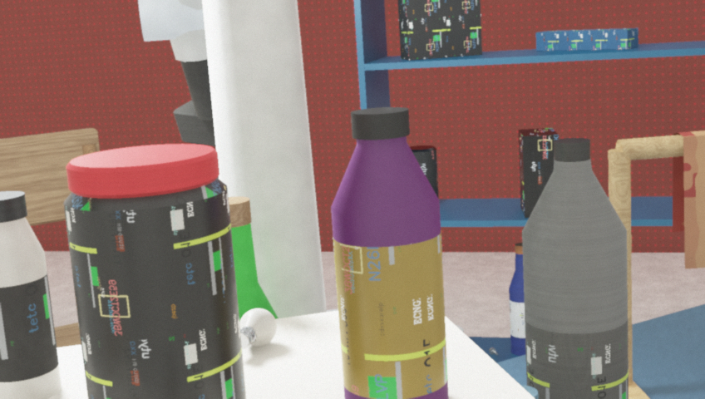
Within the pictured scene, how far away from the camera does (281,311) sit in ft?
2.811

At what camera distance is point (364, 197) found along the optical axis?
0.506 meters

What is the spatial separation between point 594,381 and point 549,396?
0.041 meters

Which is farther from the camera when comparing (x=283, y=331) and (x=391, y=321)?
(x=283, y=331)

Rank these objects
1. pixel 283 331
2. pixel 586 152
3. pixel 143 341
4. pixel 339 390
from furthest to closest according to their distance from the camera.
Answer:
pixel 586 152
pixel 283 331
pixel 339 390
pixel 143 341

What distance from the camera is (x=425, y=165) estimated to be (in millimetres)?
2071

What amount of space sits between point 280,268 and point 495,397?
34.0 cm

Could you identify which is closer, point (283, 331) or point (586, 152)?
point (283, 331)

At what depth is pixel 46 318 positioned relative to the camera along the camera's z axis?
0.591 meters

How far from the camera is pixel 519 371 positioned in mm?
1176

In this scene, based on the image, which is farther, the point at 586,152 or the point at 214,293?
the point at 586,152

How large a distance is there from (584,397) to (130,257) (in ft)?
1.628

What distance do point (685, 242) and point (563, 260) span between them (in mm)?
283

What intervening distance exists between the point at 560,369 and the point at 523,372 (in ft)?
1.080

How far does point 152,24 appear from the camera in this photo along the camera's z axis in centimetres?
108.2

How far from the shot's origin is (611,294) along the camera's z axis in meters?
0.834

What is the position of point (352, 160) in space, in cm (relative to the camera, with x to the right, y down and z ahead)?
(0.0, -2.0, 51.9)

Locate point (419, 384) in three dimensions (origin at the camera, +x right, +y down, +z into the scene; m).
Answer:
(0.035, 0.096, 0.521)

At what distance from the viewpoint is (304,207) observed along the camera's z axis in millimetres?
874

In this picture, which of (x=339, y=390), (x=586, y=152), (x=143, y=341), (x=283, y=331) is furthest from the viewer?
(x=586, y=152)

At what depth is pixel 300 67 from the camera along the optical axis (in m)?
0.890

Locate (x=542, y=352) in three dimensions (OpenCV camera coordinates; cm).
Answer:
(16.2, 13.0, 85.5)

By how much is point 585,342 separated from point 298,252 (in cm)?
25.4
